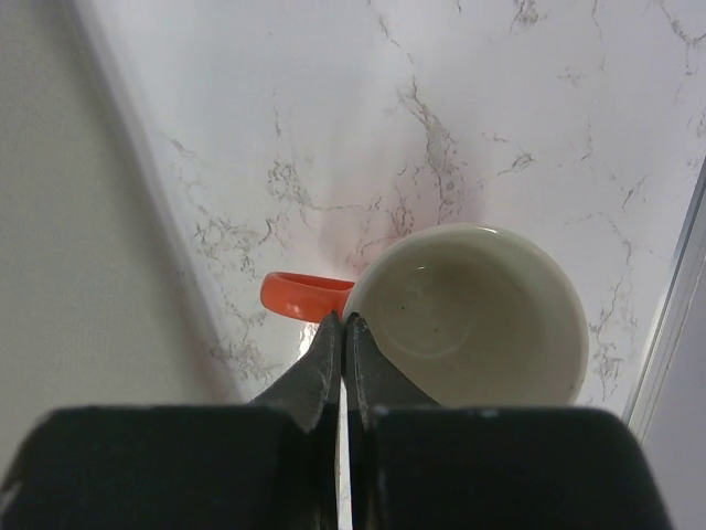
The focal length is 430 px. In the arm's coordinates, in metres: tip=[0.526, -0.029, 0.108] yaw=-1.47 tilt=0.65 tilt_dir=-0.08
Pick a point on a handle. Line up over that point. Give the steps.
Handle: pixel (300, 297)
Going straight down, the gripper lands at: (323, 266)
Offset right in the picture ≈ -0.014 m
Offset up in the picture ≈ 0.001 m
Picture right, in the arm's axes = (cos(yaw), sin(yaw)) = (cos(-1.47), sin(-1.47)) = (0.101, -0.995)
Picture up, in the arm's axes = (-sin(yaw), cos(yaw)) = (0.995, 0.101)
Move = offset right · picture right + offset up · picture up = -0.014 · (0.101, -0.995) + 0.001 · (0.995, 0.101) = (0.000, 0.014) m
Target = tip + move = (0.526, -0.029) + (0.000, 0.014) = (0.526, -0.015) m
Distance to move = √(0.000² + 0.014²) = 0.014 m
Lined up before moving (within 0.02 m)? 0.014 < 0.02, so yes
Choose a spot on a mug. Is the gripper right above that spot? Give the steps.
Mug: pixel (467, 306)
Going straight down, the gripper lands at: (323, 266)
Offset right in the picture ≈ 0.061 m
Offset up in the picture ≈ -0.008 m
Picture right, in the arm's axes = (cos(yaw), sin(yaw)) = (cos(-1.47), sin(-1.47)) = (0.101, -0.995)
Picture up, in the arm's axes = (-sin(yaw), cos(yaw)) = (0.995, 0.101)
Move = offset right · picture right + offset up · picture up = 0.061 · (0.101, -0.995) + (-0.008) · (0.995, 0.101) = (-0.002, -0.062) m
Target = tip + move = (0.526, -0.029) + (-0.002, -0.062) = (0.524, -0.091) m
Distance to move = √((-0.002)² + (-0.062)²) = 0.062 m
Lined up (within 0.02 m)? 0.062 ≥ 0.02, so no
